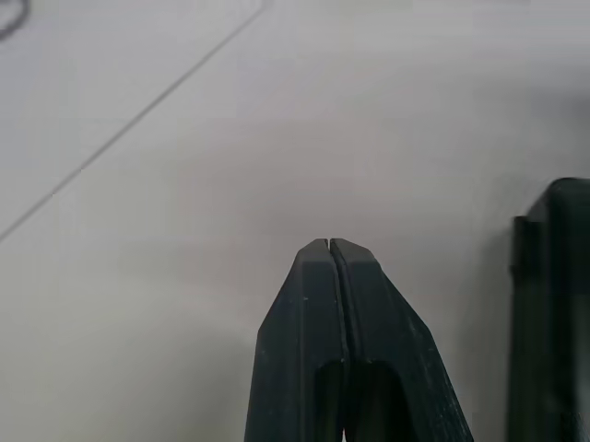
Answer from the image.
> Estimate the distance between the camera and the spot at 512,229. (in m)
Roughly 0.153 meters
> Estimate the distance between the camera and the spot at 353,297. (in m)
Roughly 0.066 meters
> Estimate the distance between the camera and the spot at 319,278. (in m)
Roughly 0.070 meters
> Estimate the distance between the camera and the spot at 177,104. (in m)
Roughly 0.231 meters
> Estimate the distance between the camera and the spot at 263,343. (in m)
Roughly 0.064 meters
> Estimate the distance between the camera and the spot at 306,271. (in m)
Roughly 0.072 meters
> Let me know whether the spot at 360,296 is farther from the camera than 0.037 meters. Yes or no?
Yes
